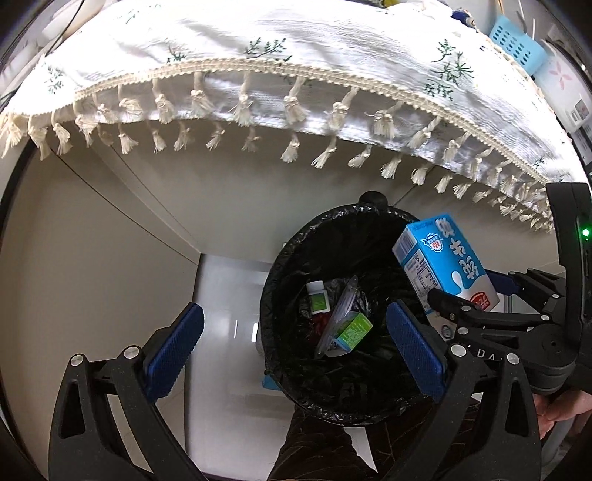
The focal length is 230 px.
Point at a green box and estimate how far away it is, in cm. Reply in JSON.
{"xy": [353, 329], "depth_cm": 42.7}
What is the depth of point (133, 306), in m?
0.375
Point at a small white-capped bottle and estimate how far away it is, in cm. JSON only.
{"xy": [317, 298], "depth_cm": 45.6}
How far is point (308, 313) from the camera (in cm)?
46.7
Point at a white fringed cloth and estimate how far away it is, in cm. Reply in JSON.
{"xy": [296, 74], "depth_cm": 10.0}
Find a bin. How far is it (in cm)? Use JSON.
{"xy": [292, 381], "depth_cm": 21.4}
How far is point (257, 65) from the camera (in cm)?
9.4
